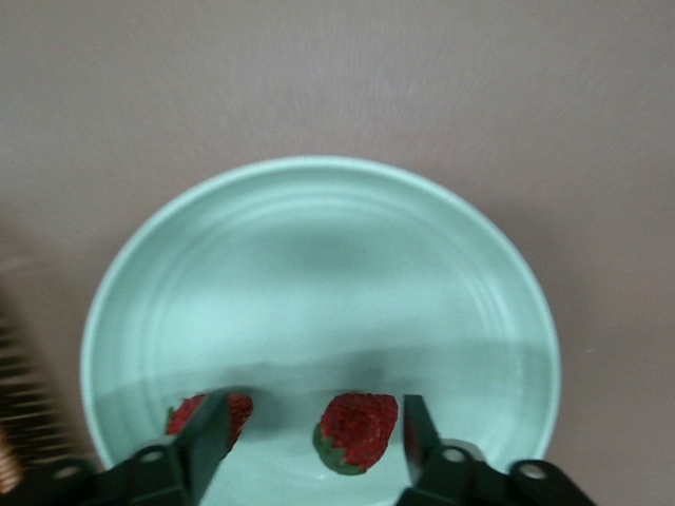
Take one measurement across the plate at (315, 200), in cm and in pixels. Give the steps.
Actual size ≈ 18.9 cm
Opposite edges: (84, 331), (555, 331)
Size in the image = 555 − 84 = 471 px
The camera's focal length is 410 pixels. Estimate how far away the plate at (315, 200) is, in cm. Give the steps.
Depth = focal length × actual size ÷ size in the image = 410 × 18.9 ÷ 471 = 16.5 cm
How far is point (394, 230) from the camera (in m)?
0.17
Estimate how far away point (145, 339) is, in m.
0.18
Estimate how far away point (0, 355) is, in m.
0.19
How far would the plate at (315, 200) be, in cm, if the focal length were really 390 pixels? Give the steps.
Depth = focal length × actual size ÷ size in the image = 390 × 18.9 ÷ 471 = 15.6 cm
